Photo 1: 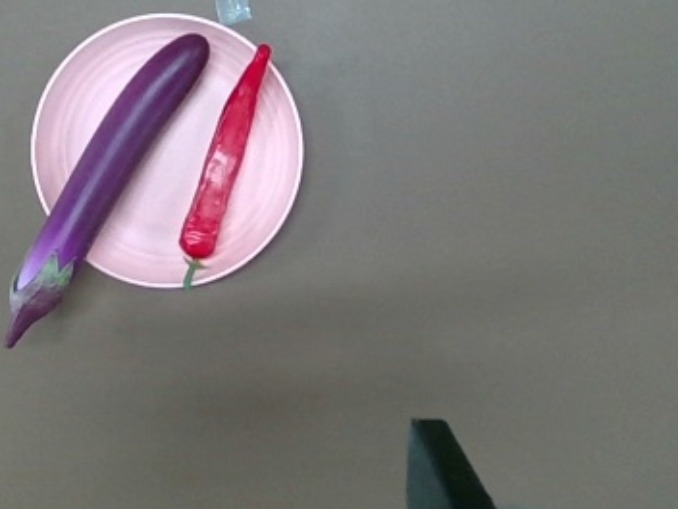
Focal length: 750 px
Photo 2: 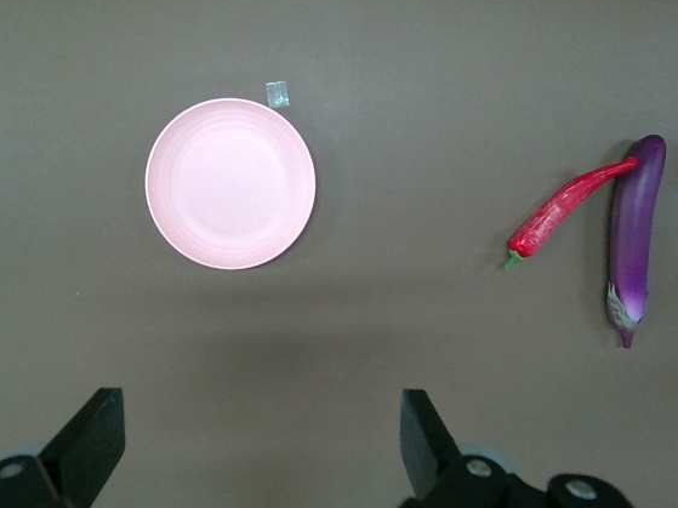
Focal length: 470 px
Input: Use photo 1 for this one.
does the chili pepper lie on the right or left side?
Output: left
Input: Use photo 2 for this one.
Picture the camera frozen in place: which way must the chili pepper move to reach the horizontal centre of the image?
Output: left
